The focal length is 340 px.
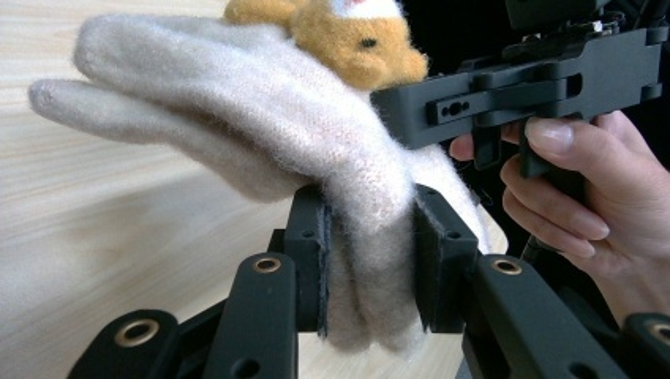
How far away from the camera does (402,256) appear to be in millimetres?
87

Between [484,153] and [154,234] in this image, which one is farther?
[154,234]

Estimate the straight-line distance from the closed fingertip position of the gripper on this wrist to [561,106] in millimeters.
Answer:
88

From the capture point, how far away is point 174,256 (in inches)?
8.84

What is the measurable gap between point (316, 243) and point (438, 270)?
26mm

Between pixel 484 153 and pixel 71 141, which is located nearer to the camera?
pixel 484 153

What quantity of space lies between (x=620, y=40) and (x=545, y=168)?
0.202 ft

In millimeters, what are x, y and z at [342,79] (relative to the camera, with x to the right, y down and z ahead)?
(2, -40, 123)

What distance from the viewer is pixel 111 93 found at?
0.087 metres

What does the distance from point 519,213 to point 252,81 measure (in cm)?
18.3

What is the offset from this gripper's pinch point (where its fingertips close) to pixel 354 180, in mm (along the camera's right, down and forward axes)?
(-5, -10, -27)

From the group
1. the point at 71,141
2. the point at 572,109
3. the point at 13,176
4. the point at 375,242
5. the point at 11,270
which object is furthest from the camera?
the point at 71,141

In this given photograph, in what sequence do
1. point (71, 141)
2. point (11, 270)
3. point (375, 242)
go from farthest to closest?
point (71, 141) > point (11, 270) > point (375, 242)

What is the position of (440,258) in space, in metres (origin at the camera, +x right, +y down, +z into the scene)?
(0.022, 0.014, 0.071)

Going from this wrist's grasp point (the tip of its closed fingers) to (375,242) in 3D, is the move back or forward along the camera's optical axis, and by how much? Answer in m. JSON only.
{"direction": "back", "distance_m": 0.028}

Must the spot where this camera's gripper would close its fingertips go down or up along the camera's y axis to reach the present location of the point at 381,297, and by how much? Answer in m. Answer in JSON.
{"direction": "down", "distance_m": 0.020}

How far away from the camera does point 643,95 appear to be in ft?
0.482

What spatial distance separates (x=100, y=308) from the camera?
18.6 cm

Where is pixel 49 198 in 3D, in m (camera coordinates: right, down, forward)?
(-0.169, 0.005, 0.201)

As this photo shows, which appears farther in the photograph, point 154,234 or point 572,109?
point 154,234

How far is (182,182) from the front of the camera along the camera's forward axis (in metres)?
0.258

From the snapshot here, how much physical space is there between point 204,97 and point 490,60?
16.3 centimetres

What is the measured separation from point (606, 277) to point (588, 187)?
0.066 meters

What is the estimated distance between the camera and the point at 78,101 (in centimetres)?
8.5

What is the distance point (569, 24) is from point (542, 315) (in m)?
0.172

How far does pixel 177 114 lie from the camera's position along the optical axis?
0.286 feet

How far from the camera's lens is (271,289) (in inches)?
2.36
